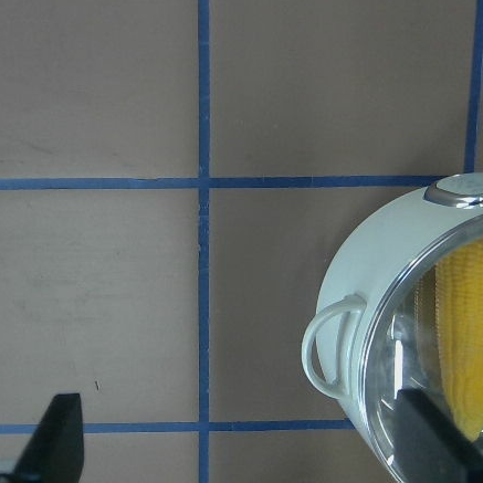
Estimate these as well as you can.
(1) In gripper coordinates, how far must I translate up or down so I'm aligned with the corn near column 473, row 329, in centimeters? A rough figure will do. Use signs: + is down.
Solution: +5
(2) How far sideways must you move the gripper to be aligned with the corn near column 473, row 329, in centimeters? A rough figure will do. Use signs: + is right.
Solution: +20
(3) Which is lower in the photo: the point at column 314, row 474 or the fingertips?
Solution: the point at column 314, row 474
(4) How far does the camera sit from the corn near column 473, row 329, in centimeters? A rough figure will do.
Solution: 39
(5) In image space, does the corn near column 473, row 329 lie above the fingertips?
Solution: yes
